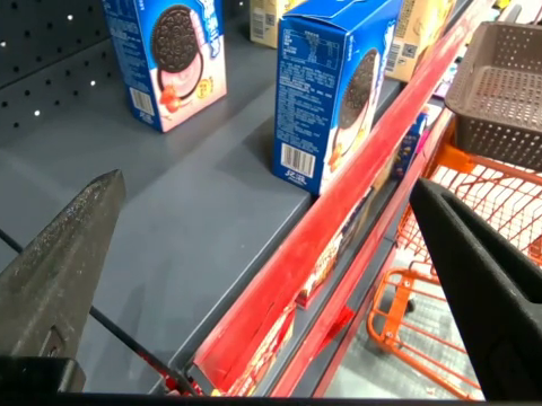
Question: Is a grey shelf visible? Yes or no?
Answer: yes

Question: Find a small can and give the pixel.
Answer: small can not visible

